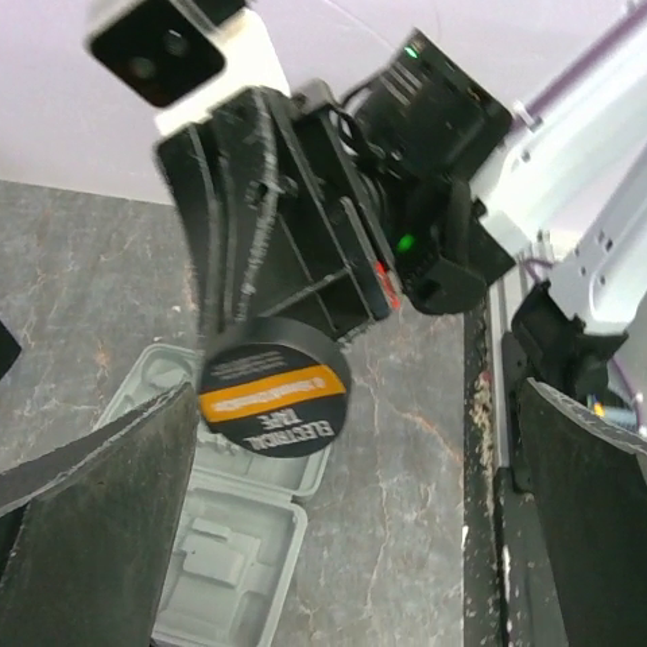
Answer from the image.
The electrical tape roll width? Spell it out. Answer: Four centimetres.
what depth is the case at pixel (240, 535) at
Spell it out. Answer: Forty-six centimetres.
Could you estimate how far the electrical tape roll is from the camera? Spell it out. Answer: Sixteen centimetres.
